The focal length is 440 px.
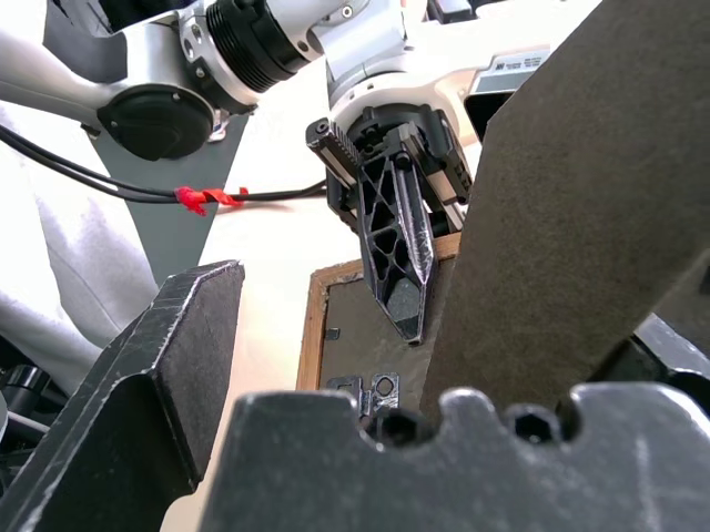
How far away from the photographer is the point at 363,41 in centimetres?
20.7

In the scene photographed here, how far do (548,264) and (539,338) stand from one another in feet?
0.04

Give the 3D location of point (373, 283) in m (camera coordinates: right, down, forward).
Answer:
(0.008, 0.006, 0.145)

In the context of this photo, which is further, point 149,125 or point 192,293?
point 149,125

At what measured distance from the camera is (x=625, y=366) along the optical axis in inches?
2.42

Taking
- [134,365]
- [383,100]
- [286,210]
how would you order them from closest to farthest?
1. [134,365]
2. [383,100]
3. [286,210]

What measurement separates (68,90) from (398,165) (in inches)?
7.58

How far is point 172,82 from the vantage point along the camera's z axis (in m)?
0.24

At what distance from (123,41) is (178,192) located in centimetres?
16.5

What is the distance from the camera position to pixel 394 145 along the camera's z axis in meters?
0.16

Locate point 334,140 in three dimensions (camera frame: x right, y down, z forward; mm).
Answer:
(-5, -46, 160)

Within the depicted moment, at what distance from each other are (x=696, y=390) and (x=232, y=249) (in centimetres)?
36.0

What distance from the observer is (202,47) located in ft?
0.78

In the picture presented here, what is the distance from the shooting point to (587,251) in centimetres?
6.3

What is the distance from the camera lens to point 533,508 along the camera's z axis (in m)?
0.04

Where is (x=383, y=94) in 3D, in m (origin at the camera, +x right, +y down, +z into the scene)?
(0.013, -0.067, 0.172)

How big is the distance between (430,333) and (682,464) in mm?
95

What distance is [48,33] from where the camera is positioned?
220 millimetres

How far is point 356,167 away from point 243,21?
120 millimetres

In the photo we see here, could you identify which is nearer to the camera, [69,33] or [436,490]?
[436,490]

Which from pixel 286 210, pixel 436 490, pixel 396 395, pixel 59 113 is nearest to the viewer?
pixel 436 490

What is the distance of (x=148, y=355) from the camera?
60 mm
